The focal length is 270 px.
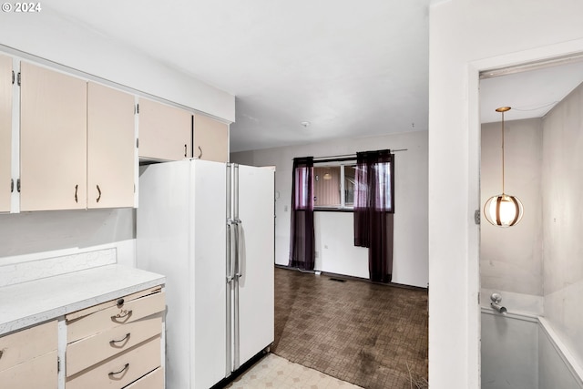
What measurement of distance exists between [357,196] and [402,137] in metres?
1.21

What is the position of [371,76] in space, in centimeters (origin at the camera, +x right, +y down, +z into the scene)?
(67, -99, 224)

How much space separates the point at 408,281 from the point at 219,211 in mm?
3594

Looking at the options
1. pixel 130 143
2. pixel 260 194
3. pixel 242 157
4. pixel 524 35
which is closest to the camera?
pixel 524 35

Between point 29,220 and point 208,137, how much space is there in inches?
53.1

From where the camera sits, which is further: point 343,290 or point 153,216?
point 343,290

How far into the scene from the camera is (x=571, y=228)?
58.8 inches

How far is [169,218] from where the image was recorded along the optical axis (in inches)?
76.4

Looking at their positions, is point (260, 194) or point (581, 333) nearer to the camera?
point (581, 333)

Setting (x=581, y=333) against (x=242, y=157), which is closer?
(x=581, y=333)

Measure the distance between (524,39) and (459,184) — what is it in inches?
26.4

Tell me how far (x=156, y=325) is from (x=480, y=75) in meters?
2.31

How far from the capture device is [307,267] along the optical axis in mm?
5188

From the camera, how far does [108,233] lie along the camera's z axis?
6.79 ft

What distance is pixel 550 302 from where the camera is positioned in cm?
160

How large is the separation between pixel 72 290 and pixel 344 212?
4057 mm

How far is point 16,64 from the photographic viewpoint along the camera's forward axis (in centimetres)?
140

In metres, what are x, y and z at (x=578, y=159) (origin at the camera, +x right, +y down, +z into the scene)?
(1.53, -0.18, 1.43)

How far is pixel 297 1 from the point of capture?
1.38 meters

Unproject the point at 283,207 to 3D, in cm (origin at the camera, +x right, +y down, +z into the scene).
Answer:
(-16, 27, 558)

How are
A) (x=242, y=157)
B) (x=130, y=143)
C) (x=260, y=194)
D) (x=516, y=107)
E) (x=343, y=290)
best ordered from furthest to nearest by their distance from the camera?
1. (x=242, y=157)
2. (x=343, y=290)
3. (x=260, y=194)
4. (x=130, y=143)
5. (x=516, y=107)

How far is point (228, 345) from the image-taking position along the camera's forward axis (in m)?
2.05

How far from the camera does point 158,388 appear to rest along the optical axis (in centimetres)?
174
